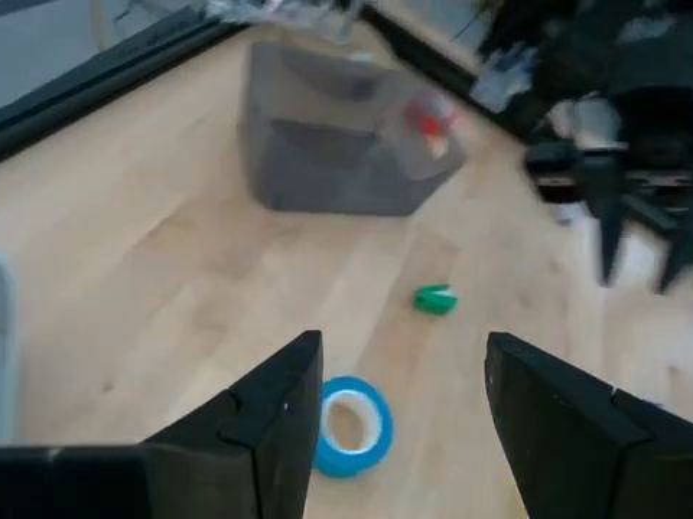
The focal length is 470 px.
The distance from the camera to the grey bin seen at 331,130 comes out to 51 cm.
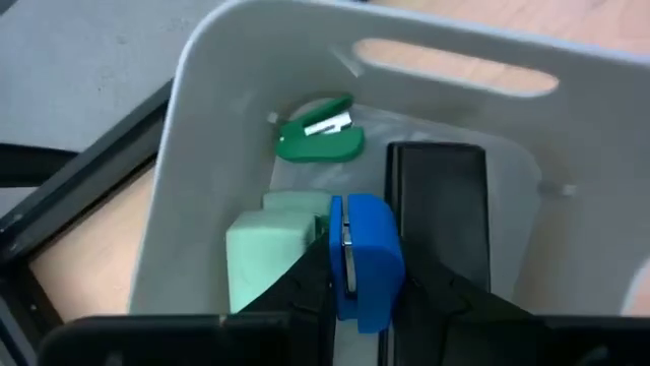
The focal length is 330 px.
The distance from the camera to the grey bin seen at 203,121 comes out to 10 cm.
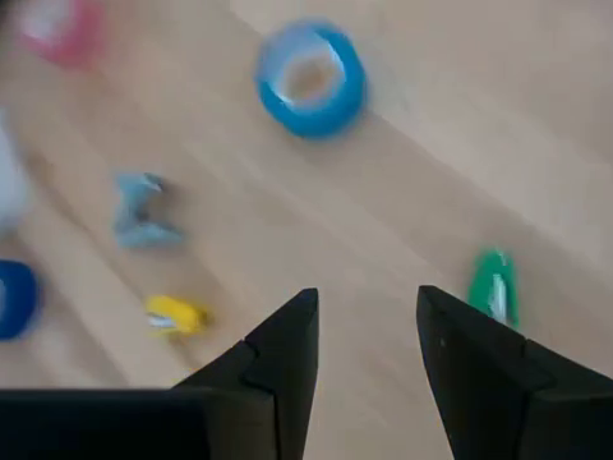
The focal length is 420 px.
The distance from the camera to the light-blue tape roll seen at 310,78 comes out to 27 cm.
